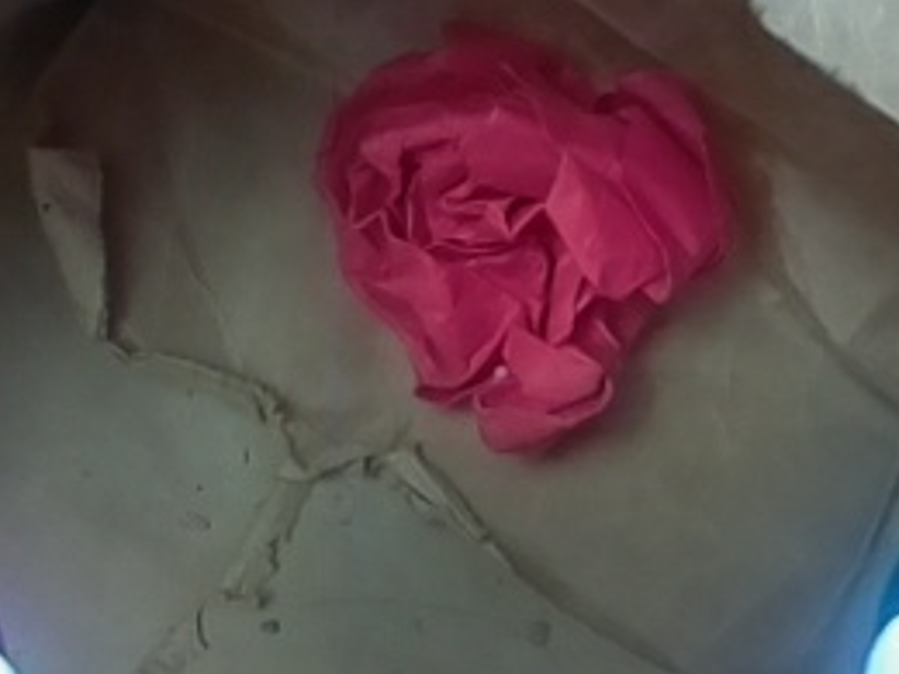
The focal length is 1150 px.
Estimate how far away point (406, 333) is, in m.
0.182
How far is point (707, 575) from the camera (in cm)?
18.5
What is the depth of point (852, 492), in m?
0.189
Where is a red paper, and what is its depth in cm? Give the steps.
Position in the image: (527, 295)
Opposite edges: (377, 313), (693, 108)
Size in the image = sqrt((693 - 377)^2 + (313 - 108)^2) = 377 px
Real size: about 5.9 cm
Distance = focal length * real size / size in the image = 1150 * 5.9 / 377 = 18.0 cm
